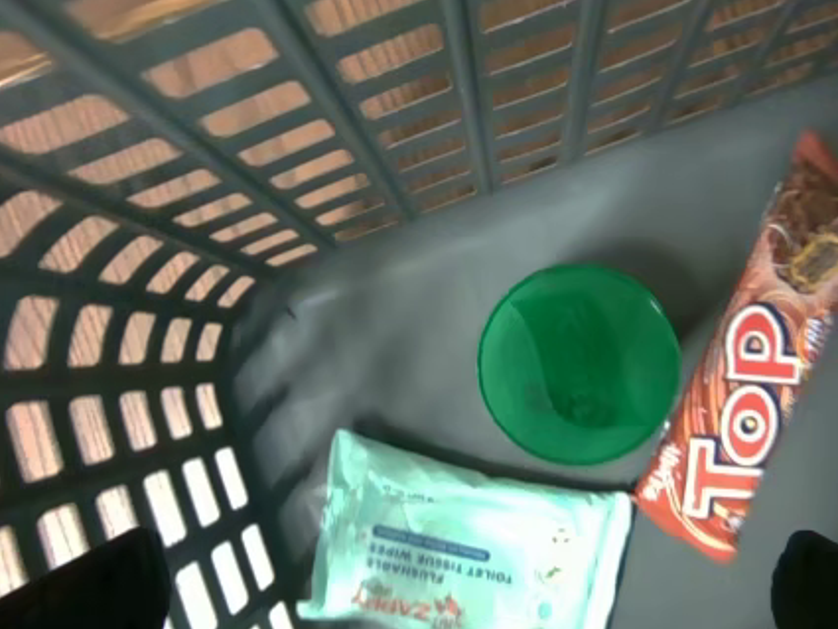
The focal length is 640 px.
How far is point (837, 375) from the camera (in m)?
0.280
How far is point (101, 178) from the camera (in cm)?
16.1
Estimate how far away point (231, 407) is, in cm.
28.7
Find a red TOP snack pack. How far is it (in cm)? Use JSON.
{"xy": [831, 204], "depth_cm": 26.8}
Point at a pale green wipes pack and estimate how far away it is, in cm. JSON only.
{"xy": [468, 557], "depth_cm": 26.8}
